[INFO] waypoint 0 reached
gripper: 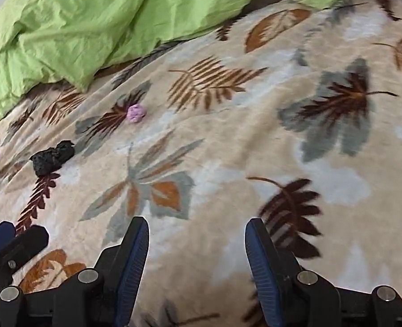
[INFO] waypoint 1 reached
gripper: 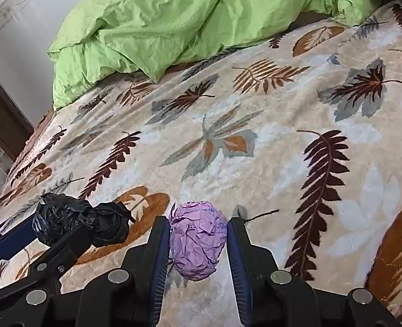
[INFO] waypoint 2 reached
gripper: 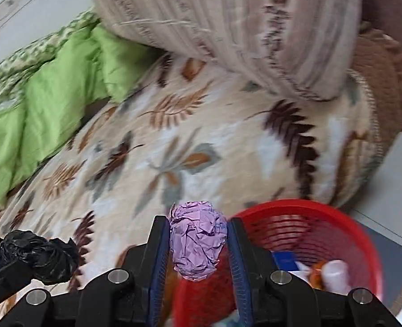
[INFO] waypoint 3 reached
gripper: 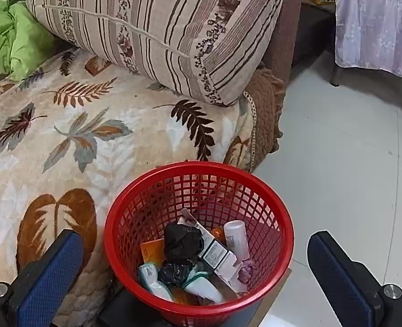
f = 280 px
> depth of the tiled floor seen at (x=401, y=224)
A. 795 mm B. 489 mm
A
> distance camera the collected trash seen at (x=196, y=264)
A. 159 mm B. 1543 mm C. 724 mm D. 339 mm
D
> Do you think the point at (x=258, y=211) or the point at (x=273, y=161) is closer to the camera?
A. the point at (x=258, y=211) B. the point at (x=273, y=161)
A
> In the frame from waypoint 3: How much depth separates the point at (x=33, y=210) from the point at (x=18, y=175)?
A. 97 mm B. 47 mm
B
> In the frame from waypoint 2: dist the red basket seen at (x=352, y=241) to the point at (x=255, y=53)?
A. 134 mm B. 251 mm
B
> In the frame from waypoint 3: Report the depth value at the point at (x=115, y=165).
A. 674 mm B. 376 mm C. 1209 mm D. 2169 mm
B
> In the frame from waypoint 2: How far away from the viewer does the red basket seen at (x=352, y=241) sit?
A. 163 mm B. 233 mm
B
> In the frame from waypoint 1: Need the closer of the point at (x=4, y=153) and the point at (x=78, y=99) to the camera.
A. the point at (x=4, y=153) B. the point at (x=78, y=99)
B
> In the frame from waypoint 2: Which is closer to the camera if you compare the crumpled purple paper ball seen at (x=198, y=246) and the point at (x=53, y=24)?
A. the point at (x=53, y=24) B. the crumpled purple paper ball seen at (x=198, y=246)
B
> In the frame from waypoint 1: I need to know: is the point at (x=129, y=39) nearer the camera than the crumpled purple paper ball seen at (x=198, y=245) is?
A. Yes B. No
B
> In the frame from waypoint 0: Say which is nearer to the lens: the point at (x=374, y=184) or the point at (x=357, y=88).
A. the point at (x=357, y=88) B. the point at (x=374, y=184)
B
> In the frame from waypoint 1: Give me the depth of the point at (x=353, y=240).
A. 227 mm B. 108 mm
A
